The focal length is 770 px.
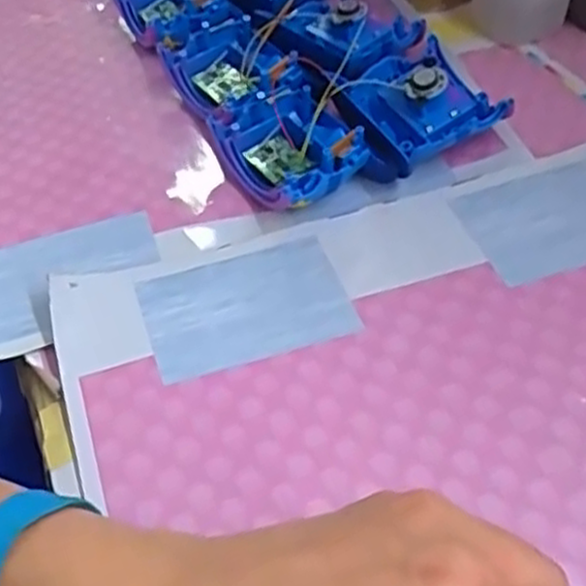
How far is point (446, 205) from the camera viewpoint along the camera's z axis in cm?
47.2

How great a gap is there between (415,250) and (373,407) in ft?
0.345

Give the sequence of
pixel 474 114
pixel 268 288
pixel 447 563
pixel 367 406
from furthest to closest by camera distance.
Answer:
pixel 474 114, pixel 268 288, pixel 367 406, pixel 447 563

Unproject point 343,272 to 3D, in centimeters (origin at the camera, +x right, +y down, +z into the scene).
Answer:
(2.7, -1.2, 43.7)

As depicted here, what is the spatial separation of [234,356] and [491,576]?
0.696ft

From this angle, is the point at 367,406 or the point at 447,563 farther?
the point at 367,406

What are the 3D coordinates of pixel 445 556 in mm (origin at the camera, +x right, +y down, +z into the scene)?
(37, 66, 207)

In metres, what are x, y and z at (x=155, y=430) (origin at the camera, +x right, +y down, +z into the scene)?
(-0.066, 0.065, 0.370)

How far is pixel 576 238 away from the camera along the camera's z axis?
45.7 cm

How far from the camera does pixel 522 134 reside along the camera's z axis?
516mm

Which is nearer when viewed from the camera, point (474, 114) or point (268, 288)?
point (268, 288)

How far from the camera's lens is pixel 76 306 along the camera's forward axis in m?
0.410

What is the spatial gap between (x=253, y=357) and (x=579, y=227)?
20.7 centimetres

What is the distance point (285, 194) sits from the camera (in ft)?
1.459

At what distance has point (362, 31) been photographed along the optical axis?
52.5 cm

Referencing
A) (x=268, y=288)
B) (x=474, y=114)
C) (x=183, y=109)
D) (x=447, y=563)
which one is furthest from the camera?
(x=183, y=109)

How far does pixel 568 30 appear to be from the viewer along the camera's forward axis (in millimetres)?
591

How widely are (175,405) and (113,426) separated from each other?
32 millimetres

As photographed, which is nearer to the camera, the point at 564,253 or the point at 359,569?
the point at 359,569

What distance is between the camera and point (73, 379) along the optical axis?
1.274ft

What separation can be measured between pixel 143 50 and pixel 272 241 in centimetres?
22.3

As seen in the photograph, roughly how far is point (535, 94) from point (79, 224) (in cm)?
32.7

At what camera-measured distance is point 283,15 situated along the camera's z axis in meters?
0.533
